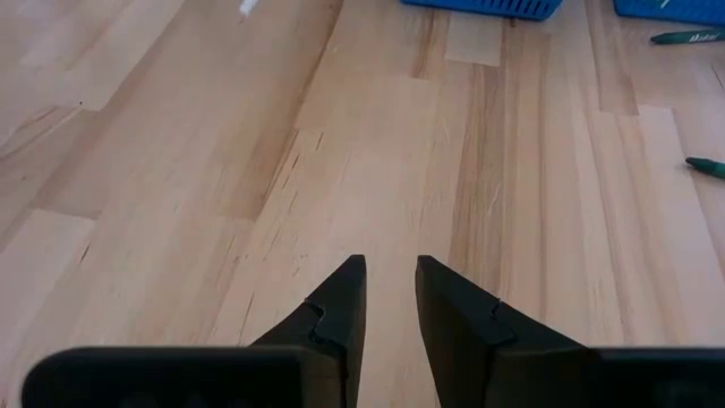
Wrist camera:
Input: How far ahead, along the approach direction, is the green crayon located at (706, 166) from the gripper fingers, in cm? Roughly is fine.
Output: roughly 12 centimeters
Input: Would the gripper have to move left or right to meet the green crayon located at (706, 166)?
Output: right
